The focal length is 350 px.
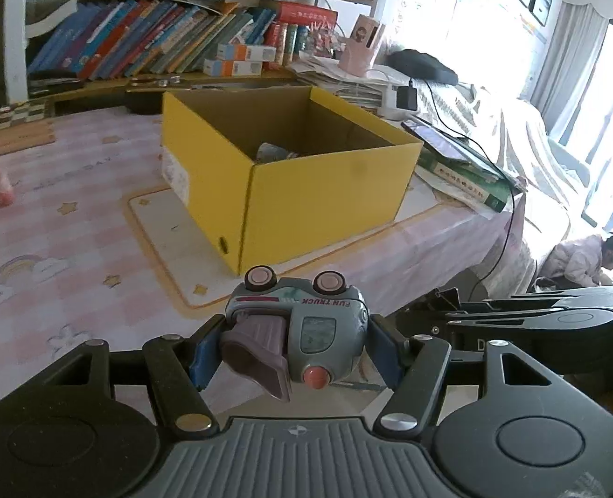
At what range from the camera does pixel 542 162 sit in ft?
7.041

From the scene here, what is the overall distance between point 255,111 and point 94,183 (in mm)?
243

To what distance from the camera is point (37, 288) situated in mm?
249

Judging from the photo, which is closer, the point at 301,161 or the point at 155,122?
the point at 301,161

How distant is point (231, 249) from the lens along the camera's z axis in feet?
1.038

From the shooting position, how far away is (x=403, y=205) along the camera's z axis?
50.4cm

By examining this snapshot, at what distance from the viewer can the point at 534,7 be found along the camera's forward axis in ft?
6.227

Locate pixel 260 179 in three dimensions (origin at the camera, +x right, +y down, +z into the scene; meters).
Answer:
(-0.035, -0.053, 0.260)

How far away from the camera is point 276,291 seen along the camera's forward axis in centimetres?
13.2

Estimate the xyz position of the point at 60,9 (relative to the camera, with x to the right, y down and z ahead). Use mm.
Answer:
(-480, -469, 431)

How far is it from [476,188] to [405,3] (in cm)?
121.2

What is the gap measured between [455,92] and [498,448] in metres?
1.801

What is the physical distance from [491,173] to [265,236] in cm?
51.8

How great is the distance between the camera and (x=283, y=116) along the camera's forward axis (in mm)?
496

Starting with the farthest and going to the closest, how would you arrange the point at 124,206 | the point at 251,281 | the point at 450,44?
the point at 450,44 → the point at 124,206 → the point at 251,281

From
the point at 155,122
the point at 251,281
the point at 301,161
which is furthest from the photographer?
the point at 155,122

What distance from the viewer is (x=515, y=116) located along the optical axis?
2.079 m

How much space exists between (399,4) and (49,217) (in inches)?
62.02

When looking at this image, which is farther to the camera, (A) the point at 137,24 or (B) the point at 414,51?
(B) the point at 414,51

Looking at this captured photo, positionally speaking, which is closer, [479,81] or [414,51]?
[414,51]

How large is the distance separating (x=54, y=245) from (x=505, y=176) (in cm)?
76.9

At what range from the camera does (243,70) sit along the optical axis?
0.786 m

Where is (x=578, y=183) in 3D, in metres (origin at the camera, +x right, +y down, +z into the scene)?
(2.433, -0.561, 2.364)
